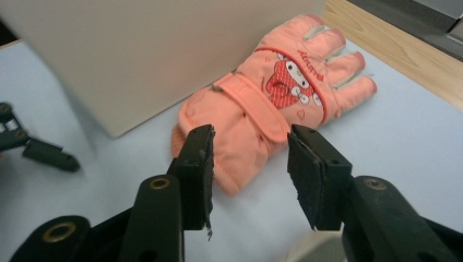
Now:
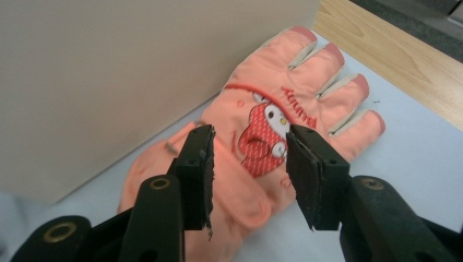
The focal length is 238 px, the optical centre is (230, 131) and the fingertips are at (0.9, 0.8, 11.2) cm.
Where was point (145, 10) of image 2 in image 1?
out of view
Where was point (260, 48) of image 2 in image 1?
[282, 25]
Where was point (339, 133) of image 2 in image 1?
[340, 89]
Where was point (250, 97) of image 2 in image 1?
[275, 55]
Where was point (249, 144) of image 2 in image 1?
[274, 87]
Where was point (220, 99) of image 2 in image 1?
[251, 57]
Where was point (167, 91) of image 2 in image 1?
[210, 53]
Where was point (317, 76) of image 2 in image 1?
[324, 46]
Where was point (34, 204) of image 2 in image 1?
[101, 137]
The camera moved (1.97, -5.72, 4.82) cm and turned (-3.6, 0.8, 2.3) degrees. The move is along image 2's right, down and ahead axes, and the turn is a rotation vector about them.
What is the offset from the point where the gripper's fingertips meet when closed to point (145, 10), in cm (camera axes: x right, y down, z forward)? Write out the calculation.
Same point in image 1: out of view, so can't triangulate
Estimated depth: about 11.6 cm
Right of the camera = (x - centre x) * depth / focal length = (145 - 230) * 11.6 / 238 = -4.1 cm
Down from the camera = (y - centre y) * depth / focal length = (10 - 131) * 11.6 / 238 = -5.9 cm
From the fingertips = (right, down, depth) - fingertips = (-4.1, -5.9, 11.6) - (0.9, 0.8, 11.2) = (-5.0, -6.7, 0.4) cm
Between the fingers? no
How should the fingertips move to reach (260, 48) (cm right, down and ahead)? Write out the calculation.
Same point in image 1: (282, 25)
Lens distortion: small
Without the rotation = (282, 25) rotated by (3.6, -0.8, -2.3) degrees = (275, 5)
Parallax in y = 5 - 48 = -43 px
Pixels from centre = 5 - 131 = -126 px
Depth = (focal length * move down - pixels from centre * move ahead) / parallax = (238 * (-5.72) - (-126) * 4.82) / (-43) = (-1361.36 - (-607.32)) / (-43) = -754.04 / (-43) = 17.5 cm
Right of the camera = (x - centre x) * depth / focal length = (260 - 230) * 17.5 / 238 = 2.2 cm
Down from the camera = (y - centre y) * depth / focal length = (48 - 131) * 17.5 / 238 = -6.1 cm
From the fingertips = (right, down, depth) - fingertips = (2.2, -6.1, 17.5) - (0.9, 0.8, 11.2) = (1.3, -6.9, 6.3) cm
Between the fingers? no
